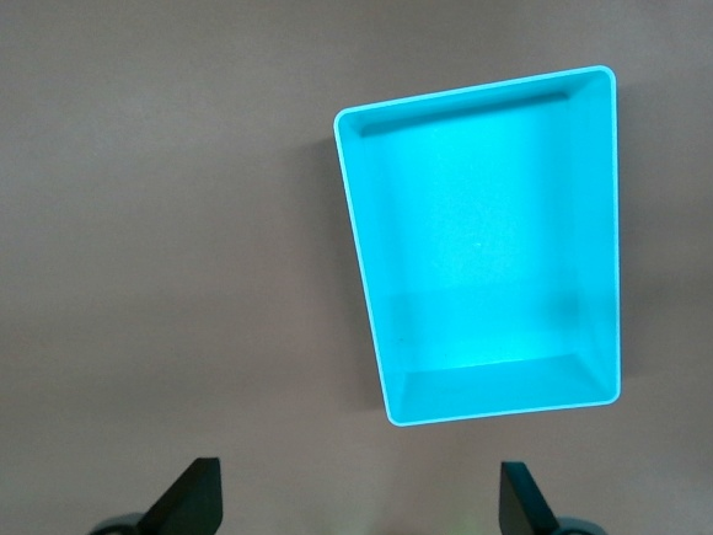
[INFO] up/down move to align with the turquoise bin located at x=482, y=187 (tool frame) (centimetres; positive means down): -13.7
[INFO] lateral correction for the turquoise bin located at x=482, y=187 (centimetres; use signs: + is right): 10.8
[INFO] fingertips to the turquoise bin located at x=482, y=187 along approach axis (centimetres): 37.3
